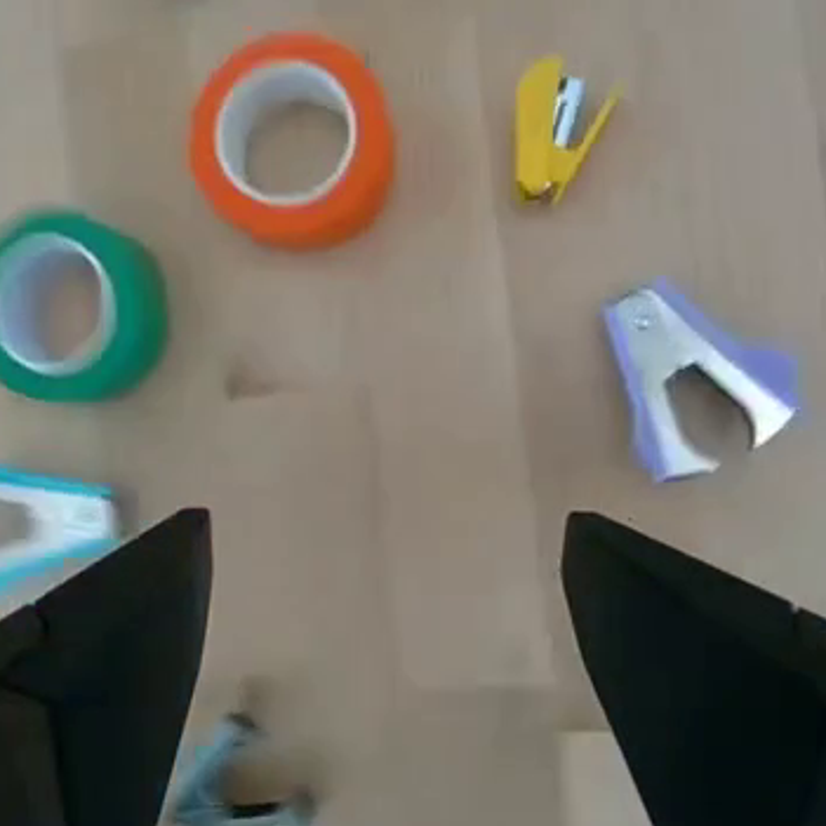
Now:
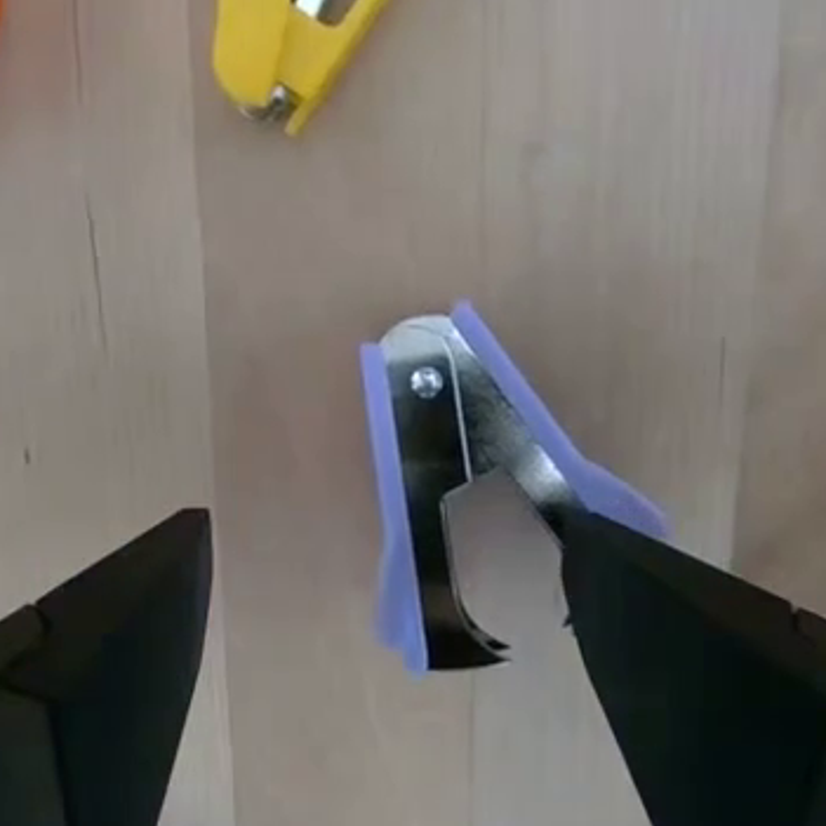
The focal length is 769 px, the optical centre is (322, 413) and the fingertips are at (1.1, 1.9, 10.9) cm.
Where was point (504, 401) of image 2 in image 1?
[692, 328]
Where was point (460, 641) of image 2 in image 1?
[685, 460]
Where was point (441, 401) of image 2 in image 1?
[654, 331]
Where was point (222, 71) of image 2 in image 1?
[522, 178]
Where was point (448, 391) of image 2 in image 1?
[657, 326]
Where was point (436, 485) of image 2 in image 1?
[659, 376]
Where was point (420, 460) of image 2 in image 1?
[647, 363]
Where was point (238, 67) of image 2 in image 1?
[529, 175]
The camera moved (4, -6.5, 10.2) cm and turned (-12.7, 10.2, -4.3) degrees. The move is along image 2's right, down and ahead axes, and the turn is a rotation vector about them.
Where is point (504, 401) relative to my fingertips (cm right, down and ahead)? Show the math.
Match in image 1: (692, 328)
Lens distortion: small
With the camera's turn undone = (692, 328) rotated by (12.7, -10.2, 4.3) degrees = (559, 183)
Parallax in y = 183 - 401 = -218 px
Pixels from centre = 183 - 413 = -230 px
Depth = (focal length * move down - pixels from centre * move ahead) / parallax = (769 * (-6.5) - (-230) * 10.2) / (-218) = (-4998.5 - (-2346)) / (-218) = -2652.5 / (-218) = 12.2 cm
Right of the camera = (x - centre x) * depth / focal length = (504 - 322) * 12.2 / 769 = 2.9 cm
Down from the camera = (y - centre y) * depth / focal length = (401 - 413) * 12.2 / 769 = -0.2 cm
Offset = (right, down, depth) - fingertips = (2.9, -0.2, 12.2) - (1.1, 1.9, 10.9) = (1.8, -2.1, 1.3) cm
Is that point where the fingertips would close? no
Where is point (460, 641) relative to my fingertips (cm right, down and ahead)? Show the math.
Match in image 1: (685, 460)
Lens distortion: small
With the camera's turn undone = (685, 460) rotated by (12.7, -10.2, 4.3) degrees = (533, 311)
Parallax in y = 311 - 641 = -330 px
Pixels from centre = 311 - 413 = -102 px
Depth = (focal length * move down - pixels from centre * move ahead) / parallax = (769 * (-6.5) - (-102) * 10.2) / (-330) = (-4998.5 - (-1040.4)) / (-330) = -3958.1 / (-330) = 12.0 cm
Right of the camera = (x - centre x) * depth / focal length = (460 - 322) * 12.0 / 769 = 2.2 cm
Down from the camera = (y - centre y) * depth / focal length = (641 - 413) * 12.0 / 769 = 3.6 cm
Offset = (right, down, depth) - fingertips = (2.2, 3.6, 12.0) - (1.1, 1.9, 10.9) = (1.1, 1.7, 1.1) cm
Is that point where the fingertips would close? no
